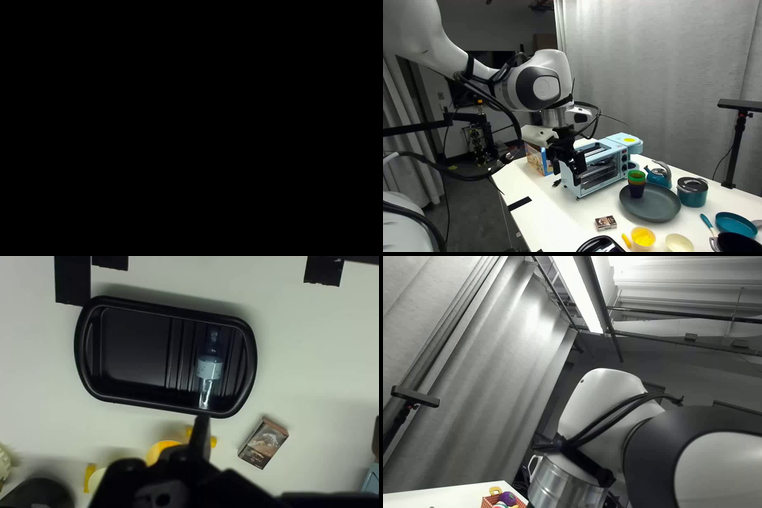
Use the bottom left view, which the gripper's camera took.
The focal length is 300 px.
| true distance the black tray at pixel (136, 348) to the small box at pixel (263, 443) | 0.24 m |
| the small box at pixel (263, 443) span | 0.08 m |
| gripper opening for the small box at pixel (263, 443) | 0.05 m |
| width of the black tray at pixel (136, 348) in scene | 0.15 m |
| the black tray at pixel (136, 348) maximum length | 0.26 m |
